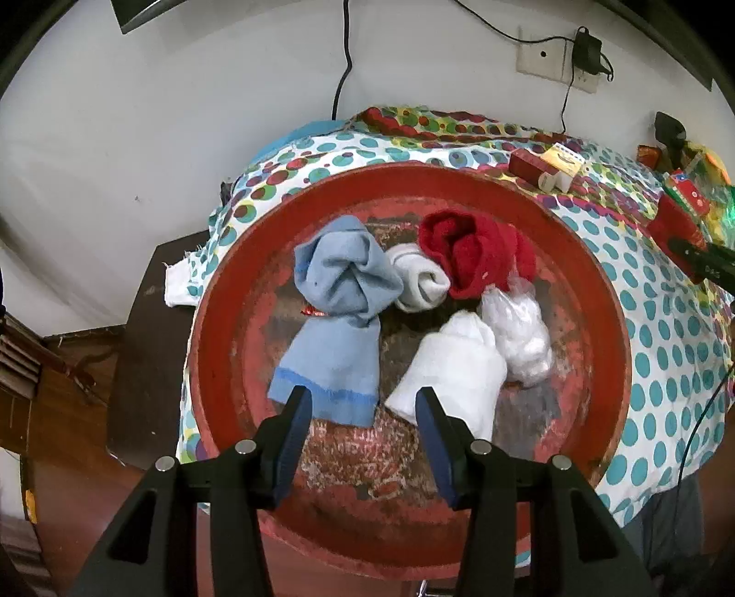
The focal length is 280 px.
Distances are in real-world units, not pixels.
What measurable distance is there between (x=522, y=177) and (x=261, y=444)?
0.375 meters

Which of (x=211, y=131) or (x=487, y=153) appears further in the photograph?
(x=211, y=131)

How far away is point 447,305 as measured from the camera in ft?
0.689

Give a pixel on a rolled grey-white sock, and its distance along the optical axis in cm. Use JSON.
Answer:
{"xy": [420, 280], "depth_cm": 16.5}

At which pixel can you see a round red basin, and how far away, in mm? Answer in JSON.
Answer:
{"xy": [592, 295], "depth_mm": 178}

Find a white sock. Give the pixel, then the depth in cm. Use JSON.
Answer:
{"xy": [455, 372], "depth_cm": 13.8}

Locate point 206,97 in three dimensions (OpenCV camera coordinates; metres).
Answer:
(-0.242, -0.342, 0.287)

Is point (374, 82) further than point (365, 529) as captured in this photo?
Yes

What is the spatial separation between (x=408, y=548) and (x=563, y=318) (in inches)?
8.13

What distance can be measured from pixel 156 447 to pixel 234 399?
29.5 cm

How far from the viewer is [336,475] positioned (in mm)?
160

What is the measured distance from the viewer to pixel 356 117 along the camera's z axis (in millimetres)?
315

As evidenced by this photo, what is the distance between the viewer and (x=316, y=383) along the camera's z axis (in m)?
0.159

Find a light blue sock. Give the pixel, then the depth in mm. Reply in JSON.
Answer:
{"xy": [341, 317], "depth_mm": 165}

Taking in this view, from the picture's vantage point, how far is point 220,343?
201mm

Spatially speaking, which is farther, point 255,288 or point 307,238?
point 307,238

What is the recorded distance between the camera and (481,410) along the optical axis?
132mm

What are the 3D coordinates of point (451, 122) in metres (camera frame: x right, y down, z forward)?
(0.139, -0.303, 0.346)

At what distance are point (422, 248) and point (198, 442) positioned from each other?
0.721 feet

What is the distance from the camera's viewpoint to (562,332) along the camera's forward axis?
0.186m

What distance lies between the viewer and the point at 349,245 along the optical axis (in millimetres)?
142
